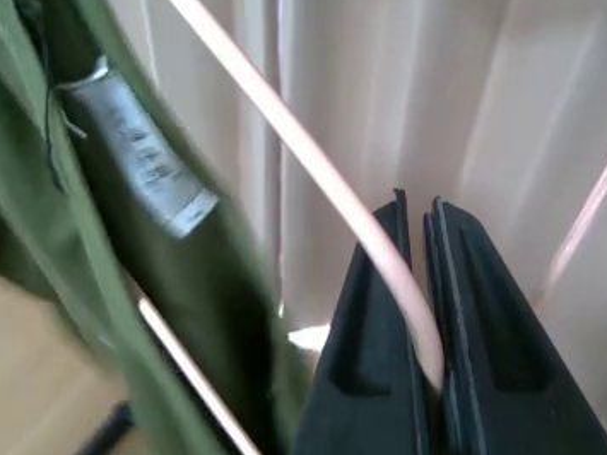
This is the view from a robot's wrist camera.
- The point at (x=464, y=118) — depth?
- approximately 76.8 centimetres
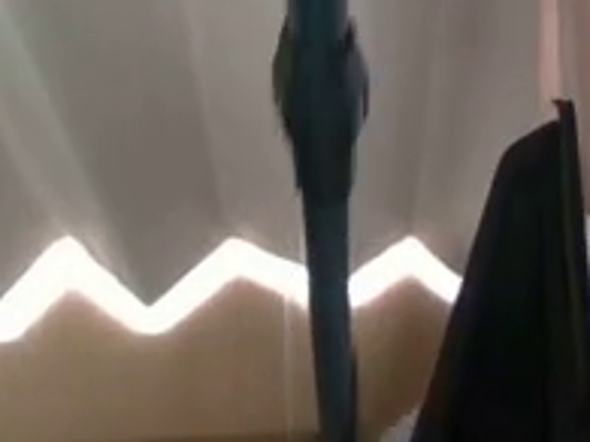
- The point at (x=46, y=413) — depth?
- approximately 112.4 centimetres
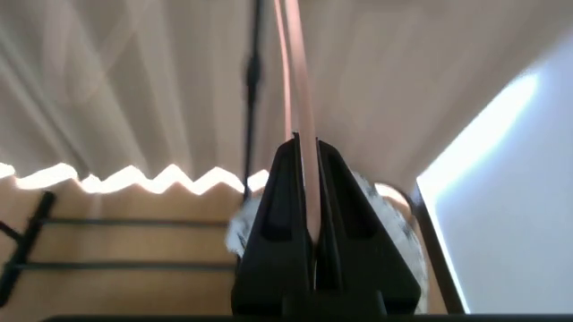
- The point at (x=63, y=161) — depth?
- approximately 109.1 centimetres
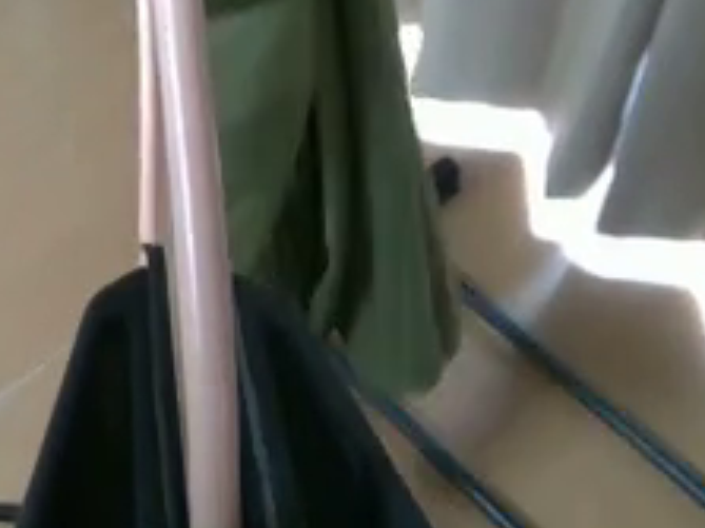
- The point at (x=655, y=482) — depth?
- approximately 110.8 centimetres
